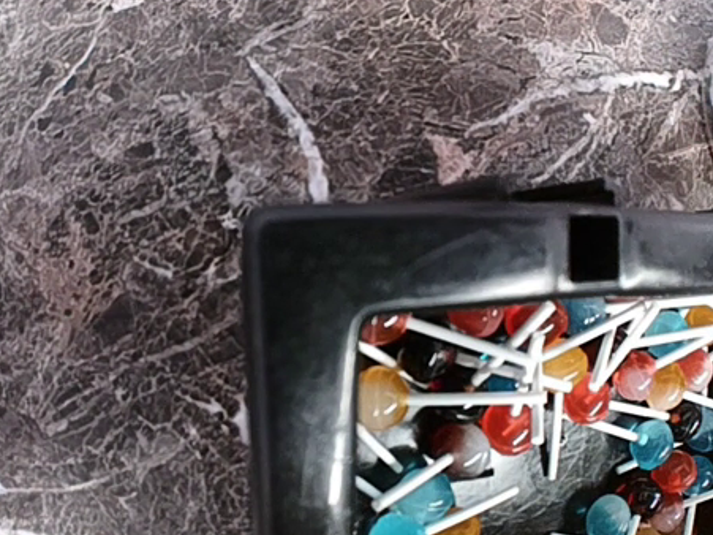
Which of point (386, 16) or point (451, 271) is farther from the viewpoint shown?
point (386, 16)

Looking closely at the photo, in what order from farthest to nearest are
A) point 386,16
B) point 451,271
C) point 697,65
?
point 697,65 → point 386,16 → point 451,271

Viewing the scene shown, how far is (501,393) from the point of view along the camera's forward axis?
4.91 inches

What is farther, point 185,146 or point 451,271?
point 185,146

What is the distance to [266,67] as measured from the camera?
139mm

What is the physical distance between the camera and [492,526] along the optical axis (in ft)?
0.455

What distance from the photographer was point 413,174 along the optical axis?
0.487ft

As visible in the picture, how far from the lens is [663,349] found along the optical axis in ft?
0.458

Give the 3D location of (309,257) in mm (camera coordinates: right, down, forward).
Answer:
(-4, -1, 46)

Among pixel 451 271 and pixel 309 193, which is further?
pixel 309 193

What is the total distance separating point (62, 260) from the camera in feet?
0.414

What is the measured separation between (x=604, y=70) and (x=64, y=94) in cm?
16.9

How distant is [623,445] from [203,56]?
166mm

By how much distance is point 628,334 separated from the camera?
0.438 ft

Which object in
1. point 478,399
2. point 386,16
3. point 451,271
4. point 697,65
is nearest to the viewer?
point 451,271

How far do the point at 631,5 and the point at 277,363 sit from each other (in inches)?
7.73

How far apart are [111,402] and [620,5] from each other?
21.2cm

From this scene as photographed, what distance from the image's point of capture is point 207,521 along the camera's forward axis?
13.5cm

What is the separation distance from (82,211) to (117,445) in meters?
0.063

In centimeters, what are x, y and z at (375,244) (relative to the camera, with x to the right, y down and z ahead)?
(0.2, -0.2, 4.7)

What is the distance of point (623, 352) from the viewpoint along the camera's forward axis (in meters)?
0.133

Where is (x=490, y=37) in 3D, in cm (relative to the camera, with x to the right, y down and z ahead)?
(4.3, -7.0, 15.5)

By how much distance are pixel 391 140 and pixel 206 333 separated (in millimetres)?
72
